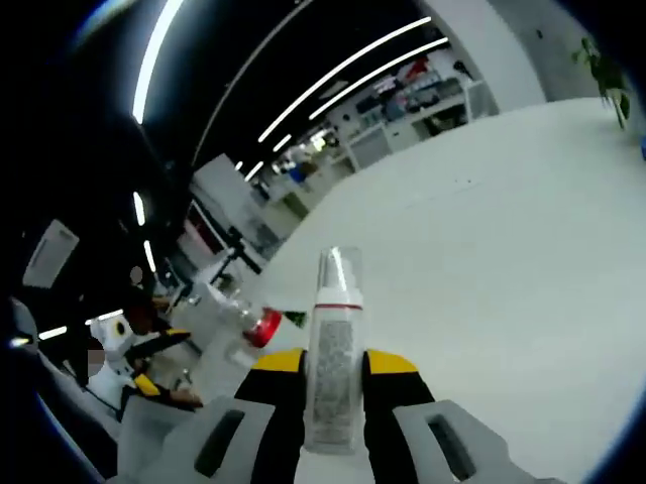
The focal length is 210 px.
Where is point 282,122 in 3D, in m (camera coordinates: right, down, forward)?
(-1.258, -3.019, 4.210)

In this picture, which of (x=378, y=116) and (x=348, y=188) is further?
(x=378, y=116)

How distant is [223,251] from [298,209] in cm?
306.0

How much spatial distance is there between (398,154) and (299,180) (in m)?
2.425

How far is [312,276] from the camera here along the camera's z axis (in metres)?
0.489

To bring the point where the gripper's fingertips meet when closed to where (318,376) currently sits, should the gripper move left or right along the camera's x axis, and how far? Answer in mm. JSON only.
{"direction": "left", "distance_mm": 20}

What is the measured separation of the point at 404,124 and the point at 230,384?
96.66 inches

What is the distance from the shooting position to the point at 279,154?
15.232ft

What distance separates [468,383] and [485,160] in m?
0.486

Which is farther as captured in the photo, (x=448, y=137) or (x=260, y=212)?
(x=260, y=212)

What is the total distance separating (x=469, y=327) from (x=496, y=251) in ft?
0.366

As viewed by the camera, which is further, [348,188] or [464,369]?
[348,188]

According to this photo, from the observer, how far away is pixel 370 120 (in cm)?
420.7

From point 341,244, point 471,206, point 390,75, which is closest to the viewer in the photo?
point 471,206

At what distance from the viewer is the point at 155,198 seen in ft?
1.857

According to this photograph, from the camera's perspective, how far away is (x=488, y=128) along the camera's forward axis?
52.2cm

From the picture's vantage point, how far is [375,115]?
4.115m

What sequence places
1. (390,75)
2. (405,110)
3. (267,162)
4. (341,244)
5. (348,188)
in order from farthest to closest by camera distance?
1. (267,162)
2. (390,75)
3. (405,110)
4. (348,188)
5. (341,244)

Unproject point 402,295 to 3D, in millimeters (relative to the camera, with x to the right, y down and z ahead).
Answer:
(90, 60, 278)

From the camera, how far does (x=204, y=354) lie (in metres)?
0.524

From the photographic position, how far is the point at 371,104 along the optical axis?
3.988 metres

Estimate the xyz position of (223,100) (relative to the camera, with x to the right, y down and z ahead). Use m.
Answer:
(-1.734, -2.341, 2.331)

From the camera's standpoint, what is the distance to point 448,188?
0.409m

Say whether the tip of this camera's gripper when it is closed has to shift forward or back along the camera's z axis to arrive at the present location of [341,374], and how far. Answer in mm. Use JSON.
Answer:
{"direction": "back", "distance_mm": 37}

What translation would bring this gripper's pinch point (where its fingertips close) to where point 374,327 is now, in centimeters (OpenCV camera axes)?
(4.0, 4.3, 13.7)

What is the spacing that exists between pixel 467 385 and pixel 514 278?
0.128 meters

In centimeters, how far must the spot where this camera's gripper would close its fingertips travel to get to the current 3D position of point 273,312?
8.1
